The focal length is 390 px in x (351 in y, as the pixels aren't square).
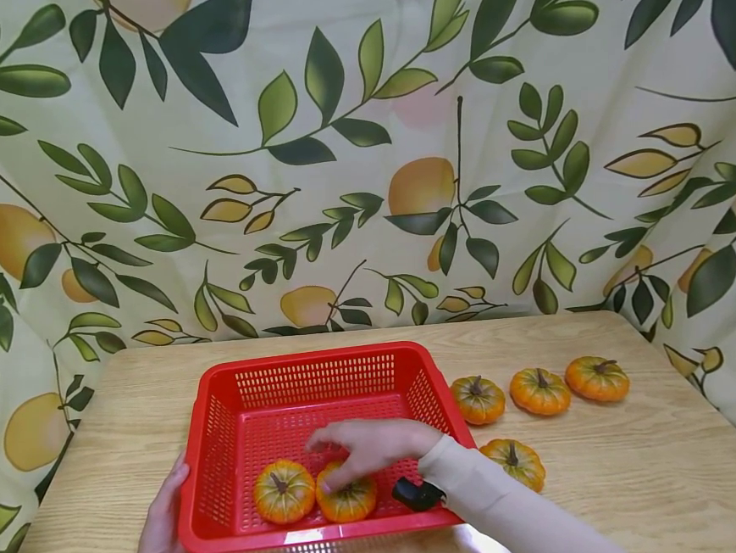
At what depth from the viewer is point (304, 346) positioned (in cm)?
74.5

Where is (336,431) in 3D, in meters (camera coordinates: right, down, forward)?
(-0.038, 0.207, 0.471)

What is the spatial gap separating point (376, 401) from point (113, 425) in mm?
444

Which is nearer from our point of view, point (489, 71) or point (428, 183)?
point (489, 71)

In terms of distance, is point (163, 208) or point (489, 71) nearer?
point (489, 71)

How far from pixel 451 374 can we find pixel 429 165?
1.253 ft

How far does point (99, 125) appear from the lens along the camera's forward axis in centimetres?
44.1

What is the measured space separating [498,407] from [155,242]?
1.918 ft

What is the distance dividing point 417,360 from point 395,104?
1.297ft

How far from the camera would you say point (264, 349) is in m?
0.744

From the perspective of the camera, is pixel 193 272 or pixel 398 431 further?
pixel 193 272

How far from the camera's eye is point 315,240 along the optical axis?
2.016 feet

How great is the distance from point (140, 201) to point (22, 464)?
43.7cm

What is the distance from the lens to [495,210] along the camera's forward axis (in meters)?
0.668

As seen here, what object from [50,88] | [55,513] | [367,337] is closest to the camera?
[50,88]

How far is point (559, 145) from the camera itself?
0.609 metres

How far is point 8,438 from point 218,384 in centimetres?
28.0

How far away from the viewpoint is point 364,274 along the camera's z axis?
0.687 metres

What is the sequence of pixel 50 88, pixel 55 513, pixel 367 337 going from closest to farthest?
pixel 50 88, pixel 55 513, pixel 367 337

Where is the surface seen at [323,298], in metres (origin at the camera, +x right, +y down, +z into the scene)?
(-0.082, 0.046, 0.714)

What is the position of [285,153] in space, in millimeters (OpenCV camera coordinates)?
(-109, -178, 504)

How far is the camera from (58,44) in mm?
379

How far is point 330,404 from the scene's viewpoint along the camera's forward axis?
0.637 metres
